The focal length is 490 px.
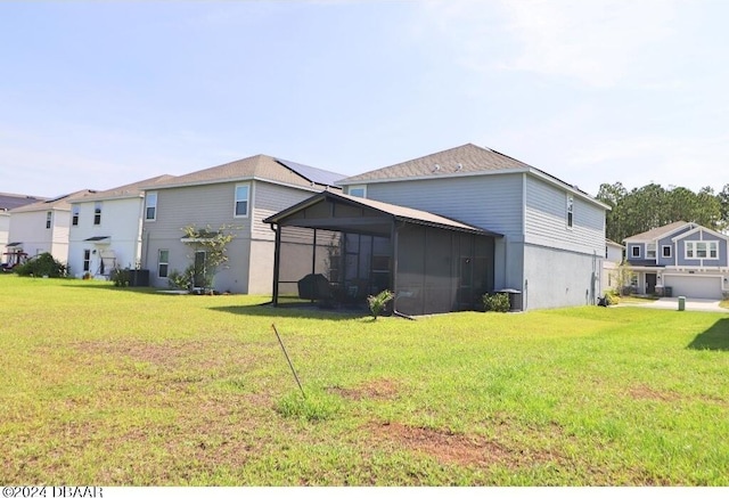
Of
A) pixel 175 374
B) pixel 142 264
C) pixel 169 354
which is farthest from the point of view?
pixel 142 264

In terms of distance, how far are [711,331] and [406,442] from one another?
12.0 metres

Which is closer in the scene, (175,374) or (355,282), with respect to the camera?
(175,374)

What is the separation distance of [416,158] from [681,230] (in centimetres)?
3034

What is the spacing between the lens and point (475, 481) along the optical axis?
3291 millimetres

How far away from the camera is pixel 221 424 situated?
4367 millimetres

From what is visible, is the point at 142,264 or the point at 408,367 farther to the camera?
the point at 142,264

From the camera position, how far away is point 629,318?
57.1 feet

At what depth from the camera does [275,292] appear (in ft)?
52.5

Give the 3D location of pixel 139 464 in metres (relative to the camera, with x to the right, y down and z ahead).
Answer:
(-1.61, 1.54, 3.49)

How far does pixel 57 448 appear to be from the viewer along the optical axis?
374cm

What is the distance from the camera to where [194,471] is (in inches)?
134

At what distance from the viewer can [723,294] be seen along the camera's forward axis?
37625 millimetres

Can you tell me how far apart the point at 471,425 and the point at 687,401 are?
105 inches

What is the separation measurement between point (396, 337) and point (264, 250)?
45.4 ft

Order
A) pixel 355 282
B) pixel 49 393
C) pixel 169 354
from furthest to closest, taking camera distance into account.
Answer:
1. pixel 355 282
2. pixel 169 354
3. pixel 49 393

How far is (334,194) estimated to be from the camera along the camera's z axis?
46.5 ft

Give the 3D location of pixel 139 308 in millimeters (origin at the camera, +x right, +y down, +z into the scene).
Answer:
(-6500, 1711, 14109)

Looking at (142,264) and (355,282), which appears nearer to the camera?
(355,282)

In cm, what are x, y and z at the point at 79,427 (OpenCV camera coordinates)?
(-245, 154, 420)

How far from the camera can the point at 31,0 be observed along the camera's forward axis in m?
8.16

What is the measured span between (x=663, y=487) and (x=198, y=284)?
21009 mm

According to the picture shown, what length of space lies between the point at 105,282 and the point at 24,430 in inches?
1114
